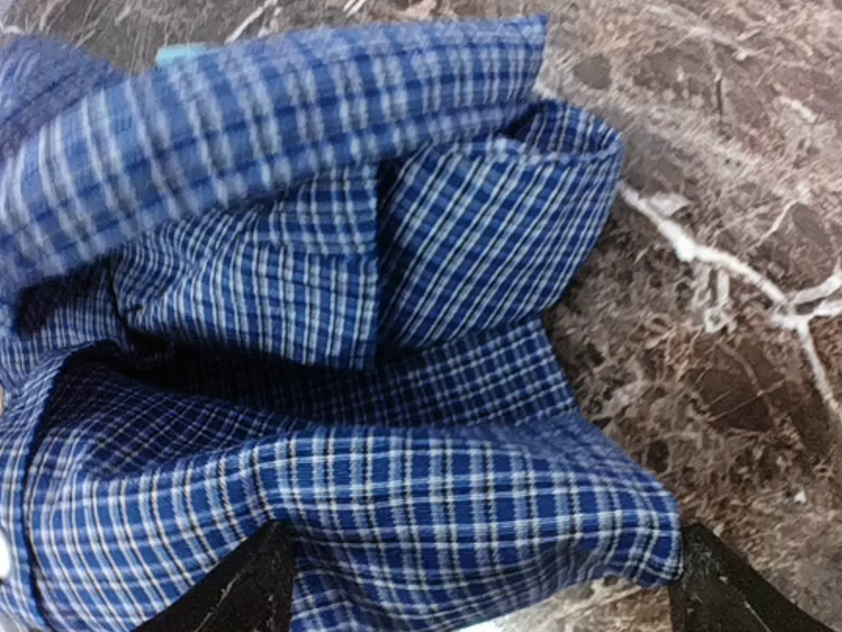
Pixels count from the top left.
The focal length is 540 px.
remaining stroke from the jaw tips to the shirt @ (337,294): 4.9 cm
Camera frame vertical offset sign from the tool axis for the shirt @ (337,294): Up
the shirt @ (337,294) left/right from fingers: 3.4 cm to the left
